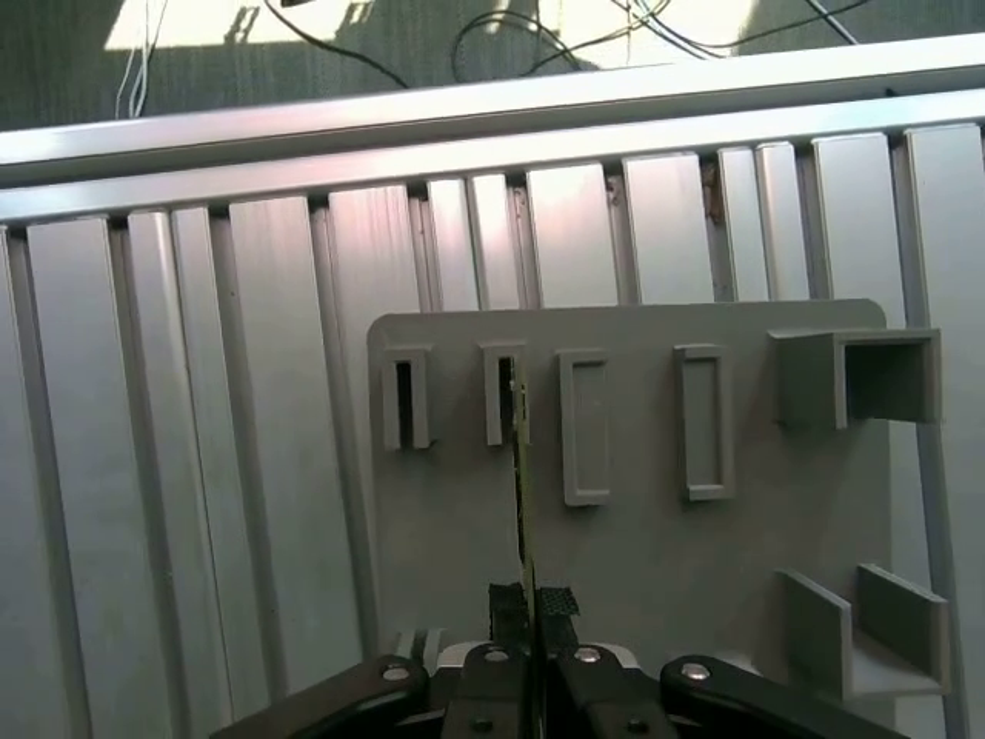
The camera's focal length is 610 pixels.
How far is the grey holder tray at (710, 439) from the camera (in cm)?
24.4
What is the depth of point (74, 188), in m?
0.238
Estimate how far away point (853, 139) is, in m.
0.248
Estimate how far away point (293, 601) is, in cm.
24.3
